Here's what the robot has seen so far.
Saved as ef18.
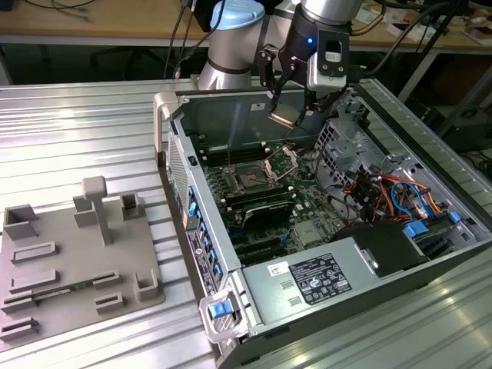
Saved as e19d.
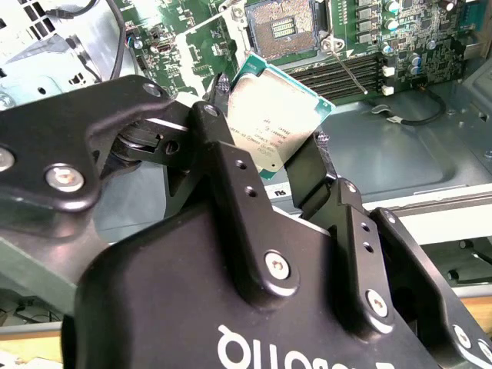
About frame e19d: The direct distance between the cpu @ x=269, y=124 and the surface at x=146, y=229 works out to 9.6 cm.
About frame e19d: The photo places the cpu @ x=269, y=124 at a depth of 15.0 cm.
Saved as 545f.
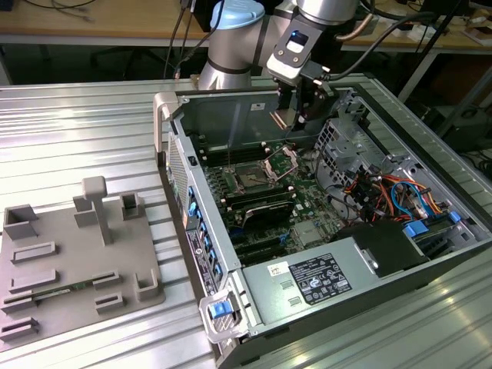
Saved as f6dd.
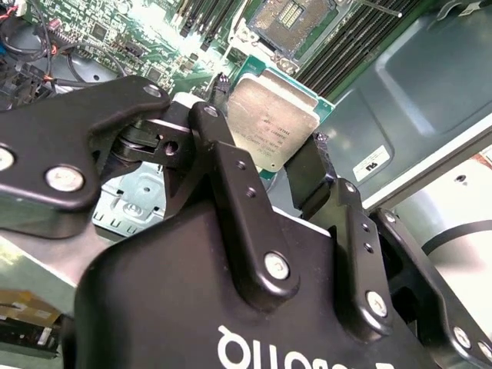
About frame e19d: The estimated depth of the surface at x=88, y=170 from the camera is 6.8 cm.
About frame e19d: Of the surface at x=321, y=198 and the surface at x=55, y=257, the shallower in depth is the surface at x=55, y=257.
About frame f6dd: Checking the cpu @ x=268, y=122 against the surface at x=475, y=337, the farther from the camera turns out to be the cpu @ x=268, y=122.
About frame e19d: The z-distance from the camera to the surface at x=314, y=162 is 14.3 cm.
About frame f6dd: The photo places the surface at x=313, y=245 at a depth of 9.3 cm.
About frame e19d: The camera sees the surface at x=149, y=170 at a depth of 33.3 cm.
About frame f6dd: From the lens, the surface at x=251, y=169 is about 9.6 cm away.
